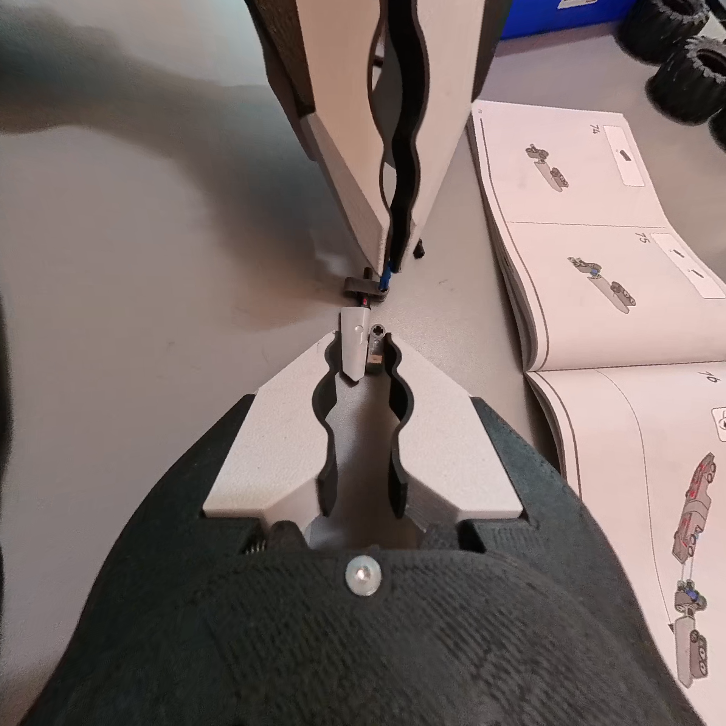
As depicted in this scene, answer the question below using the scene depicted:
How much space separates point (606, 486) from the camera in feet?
0.46

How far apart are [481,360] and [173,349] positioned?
0.15 m

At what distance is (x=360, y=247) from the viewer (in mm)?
132

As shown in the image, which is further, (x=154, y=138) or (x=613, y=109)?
(x=613, y=109)

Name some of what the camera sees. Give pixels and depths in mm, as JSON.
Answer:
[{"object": "dark connector", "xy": [363, 286], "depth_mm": 158}, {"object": "blue pin", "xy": [385, 279], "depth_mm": 149}]

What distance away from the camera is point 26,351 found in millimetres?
136

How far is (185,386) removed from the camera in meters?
0.14

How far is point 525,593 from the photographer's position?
4.7 cm

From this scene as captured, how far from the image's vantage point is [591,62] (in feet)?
0.80

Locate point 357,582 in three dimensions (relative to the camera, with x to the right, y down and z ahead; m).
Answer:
(-0.001, 0.038, 0.053)

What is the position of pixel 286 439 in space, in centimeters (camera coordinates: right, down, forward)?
(-2.0, 2.0, 7.9)

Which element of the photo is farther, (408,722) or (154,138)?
(154,138)

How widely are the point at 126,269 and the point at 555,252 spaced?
0.759ft

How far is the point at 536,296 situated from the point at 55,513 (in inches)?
9.29

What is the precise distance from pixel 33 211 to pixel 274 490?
202mm

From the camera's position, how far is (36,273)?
0.15 m

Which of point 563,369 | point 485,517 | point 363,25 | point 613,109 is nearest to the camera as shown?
point 485,517

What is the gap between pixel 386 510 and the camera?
13.6cm
